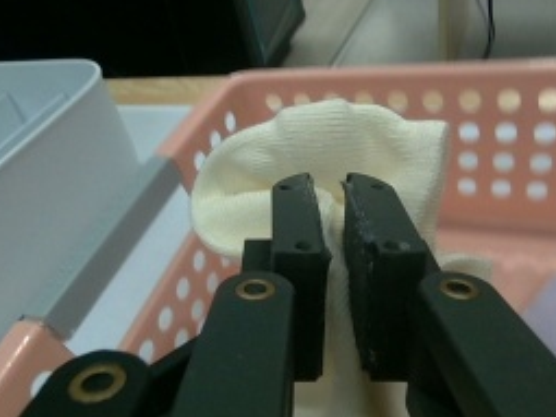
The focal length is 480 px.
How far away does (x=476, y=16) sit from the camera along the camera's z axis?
1.515 meters

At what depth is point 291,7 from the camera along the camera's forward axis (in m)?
1.916

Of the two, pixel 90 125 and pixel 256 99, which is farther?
pixel 90 125

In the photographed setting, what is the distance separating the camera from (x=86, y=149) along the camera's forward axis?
0.286 meters

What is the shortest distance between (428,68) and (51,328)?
6.70 inches

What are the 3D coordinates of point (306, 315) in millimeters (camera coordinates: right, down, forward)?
(5, 18, 81)

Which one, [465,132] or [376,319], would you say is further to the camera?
[465,132]

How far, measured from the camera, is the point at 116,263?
170 millimetres

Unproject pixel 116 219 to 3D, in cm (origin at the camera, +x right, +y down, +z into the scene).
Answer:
(-5.8, 0.4, 17.2)

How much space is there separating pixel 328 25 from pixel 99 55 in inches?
42.53

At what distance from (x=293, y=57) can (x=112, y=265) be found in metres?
1.889

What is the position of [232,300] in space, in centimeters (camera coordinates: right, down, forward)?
(-0.7, 1.3, 6.9)

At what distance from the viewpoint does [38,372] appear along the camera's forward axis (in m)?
0.143

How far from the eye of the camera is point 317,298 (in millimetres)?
80

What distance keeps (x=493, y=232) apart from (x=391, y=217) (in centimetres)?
16.2

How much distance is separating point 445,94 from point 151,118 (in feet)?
0.891

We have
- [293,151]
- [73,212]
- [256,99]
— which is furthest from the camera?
[73,212]

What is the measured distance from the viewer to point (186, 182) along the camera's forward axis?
203mm

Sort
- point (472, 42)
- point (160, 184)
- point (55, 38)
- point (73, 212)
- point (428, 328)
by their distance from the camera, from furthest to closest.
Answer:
point (472, 42)
point (55, 38)
point (73, 212)
point (160, 184)
point (428, 328)

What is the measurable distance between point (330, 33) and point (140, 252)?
1.944m

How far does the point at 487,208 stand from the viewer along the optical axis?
226mm

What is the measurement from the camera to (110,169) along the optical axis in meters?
0.308

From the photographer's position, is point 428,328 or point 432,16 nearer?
point 428,328
